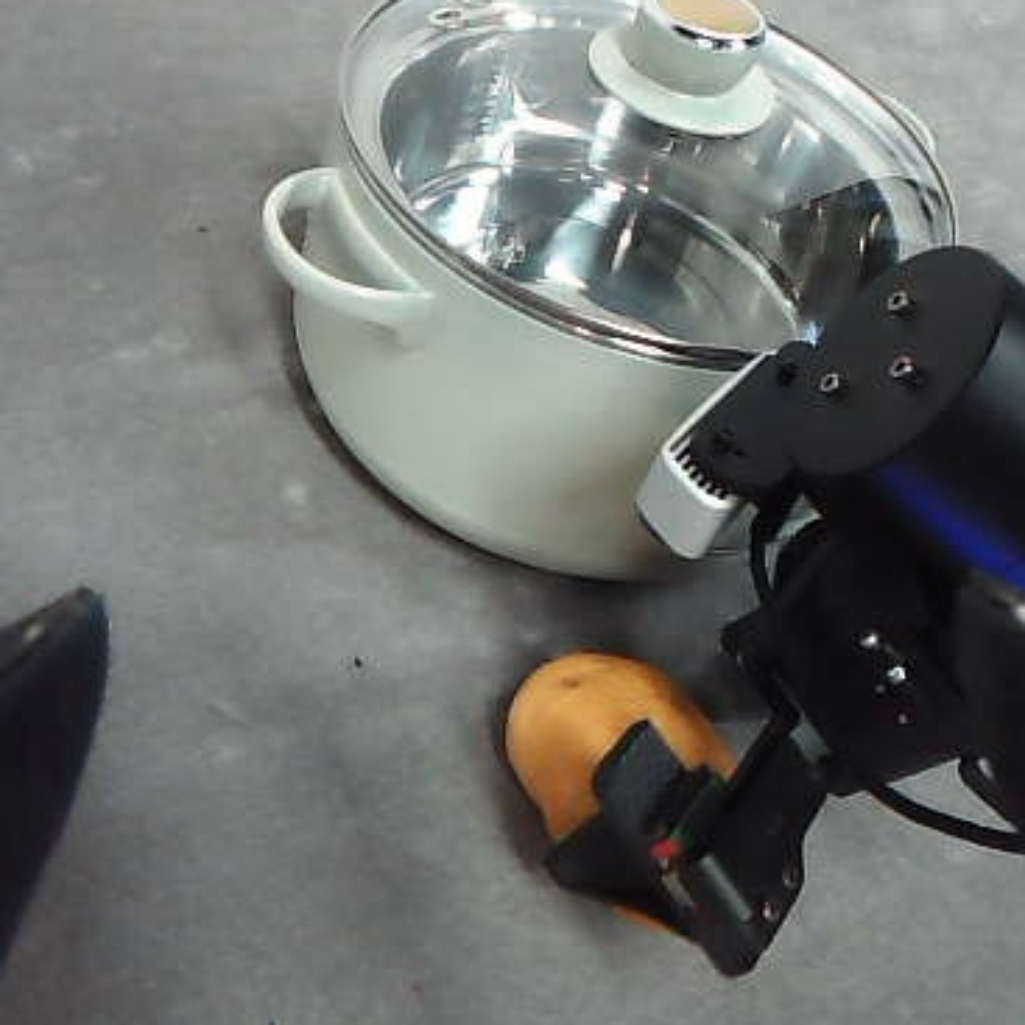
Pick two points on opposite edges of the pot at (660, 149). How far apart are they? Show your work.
True size ≈ 21.2 cm
Opposite edges: (370, 468), (758, 13)
Apparent size = sqrt((758 - 370)^2 + (468 - 13)^2) = 598 px
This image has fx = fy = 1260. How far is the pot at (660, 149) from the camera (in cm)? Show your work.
Depth = focal length * true size / apparent size = 1260 * 21.2 / 598 = 44.7 cm
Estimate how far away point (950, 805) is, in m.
0.460
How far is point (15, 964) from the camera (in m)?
0.351
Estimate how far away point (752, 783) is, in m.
0.328
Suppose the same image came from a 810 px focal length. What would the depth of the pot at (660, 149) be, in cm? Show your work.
Depth = focal length * true size / apparent size = 810 * 21.2 / 598 = 28.7 cm
